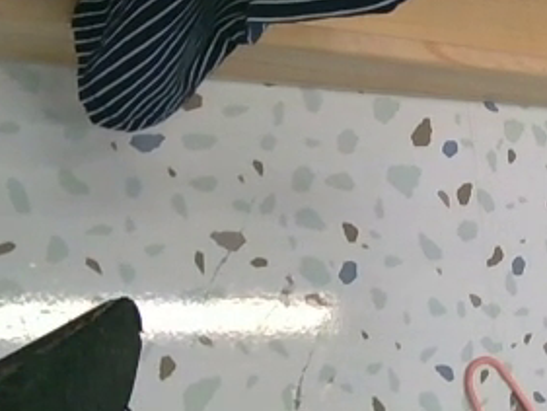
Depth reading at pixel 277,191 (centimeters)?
Depth: 47.7 centimetres.
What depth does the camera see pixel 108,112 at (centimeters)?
Around 37.7 centimetres.
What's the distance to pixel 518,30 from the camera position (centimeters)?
It's roughly 60.3 centimetres from the lens.
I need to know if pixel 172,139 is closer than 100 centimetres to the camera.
yes
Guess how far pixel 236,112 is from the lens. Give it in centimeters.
Maybe 47.9 centimetres.
